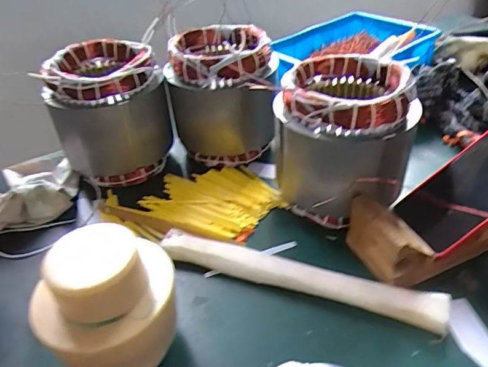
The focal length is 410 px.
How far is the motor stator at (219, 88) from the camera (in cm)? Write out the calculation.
Endpoints: (220, 24), (220, 164)
Actual size: about 20.7 cm
Apparent size = 164 - 24 = 140 px
Depth = focal length * actual size / apparent size = 410 * 20.7 / 140 = 60.6 cm
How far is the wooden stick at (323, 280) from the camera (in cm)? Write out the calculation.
Endpoints: (159, 244), (450, 314)
Actual size: about 31.6 cm
Apparent size = sqrt((450 - 159)^2 + (314 - 244)^2) = 299 px
Depth = focal length * actual size / apparent size = 410 * 31.6 / 299 = 43.3 cm
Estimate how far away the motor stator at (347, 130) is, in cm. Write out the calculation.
Endpoints: (340, 53), (340, 229)
Actual size: about 20.8 cm
Apparent size = 229 - 53 = 176 px
Depth = focal length * actual size / apparent size = 410 * 20.8 / 176 = 48.5 cm
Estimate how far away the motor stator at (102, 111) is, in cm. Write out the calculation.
Endpoints: (80, 41), (139, 183)
Actual size: about 21.2 cm
Apparent size = sqrt((139 - 80)^2 + (183 - 41)^2) = 154 px
Depth = focal length * actual size / apparent size = 410 * 21.2 / 154 = 56.4 cm
